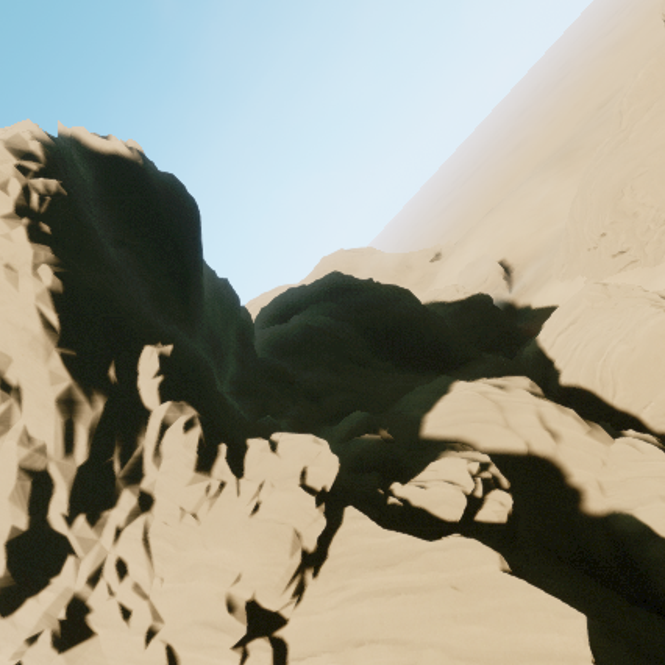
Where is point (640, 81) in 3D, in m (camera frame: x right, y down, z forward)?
(31.80, -25.64, 56.58)

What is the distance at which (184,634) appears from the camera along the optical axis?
1491 centimetres

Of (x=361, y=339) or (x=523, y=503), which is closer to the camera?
(x=523, y=503)

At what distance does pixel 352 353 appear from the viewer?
40.0 m

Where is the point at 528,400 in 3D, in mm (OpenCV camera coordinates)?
(9938, 3614, 26012)

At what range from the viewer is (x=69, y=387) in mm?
15886

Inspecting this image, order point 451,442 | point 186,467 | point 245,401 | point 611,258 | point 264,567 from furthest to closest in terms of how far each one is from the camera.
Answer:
point 611,258 → point 245,401 → point 451,442 → point 186,467 → point 264,567

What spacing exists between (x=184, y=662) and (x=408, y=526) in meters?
8.66

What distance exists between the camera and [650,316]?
30546mm

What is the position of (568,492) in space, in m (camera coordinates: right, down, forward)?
(10.55, 7.30, 22.58)

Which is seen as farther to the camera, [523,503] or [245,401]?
[245,401]

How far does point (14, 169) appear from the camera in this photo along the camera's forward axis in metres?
18.9

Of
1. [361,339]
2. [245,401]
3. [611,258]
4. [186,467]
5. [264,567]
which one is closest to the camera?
[264,567]

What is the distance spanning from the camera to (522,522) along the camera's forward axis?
21.3m

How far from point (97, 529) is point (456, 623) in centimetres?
1200

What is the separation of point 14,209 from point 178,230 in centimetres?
719

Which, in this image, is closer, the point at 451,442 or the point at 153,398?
the point at 153,398

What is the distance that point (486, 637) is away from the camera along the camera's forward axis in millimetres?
12362

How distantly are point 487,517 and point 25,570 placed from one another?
53.1 feet

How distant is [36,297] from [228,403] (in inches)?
335

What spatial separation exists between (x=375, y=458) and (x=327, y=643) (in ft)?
24.9

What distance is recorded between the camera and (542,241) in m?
81.8

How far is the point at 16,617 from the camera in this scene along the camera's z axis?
15.0 metres
